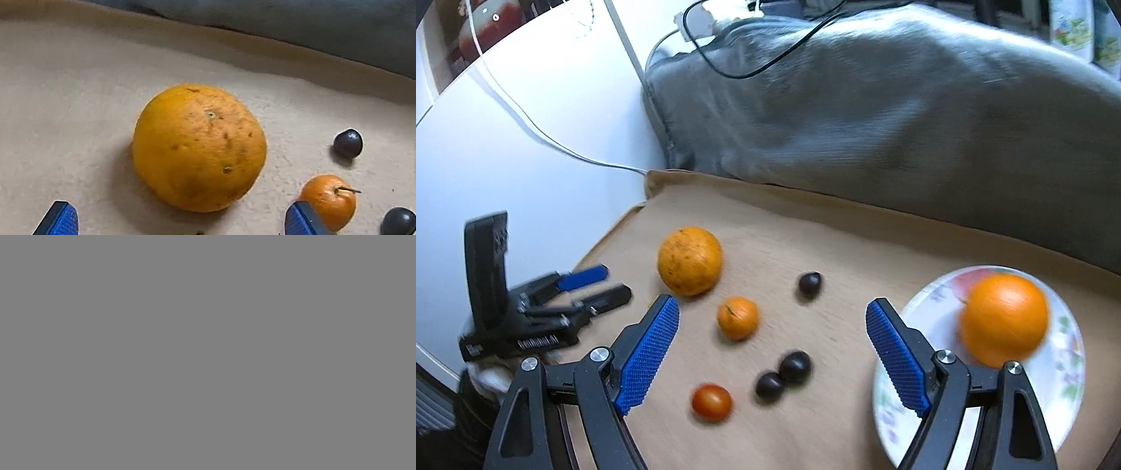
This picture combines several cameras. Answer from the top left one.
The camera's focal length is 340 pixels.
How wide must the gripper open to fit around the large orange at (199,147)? Roughly 2.8 in
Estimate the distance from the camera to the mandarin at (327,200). Roughly 7.1 in
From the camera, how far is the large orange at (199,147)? Roughly 6.4 in
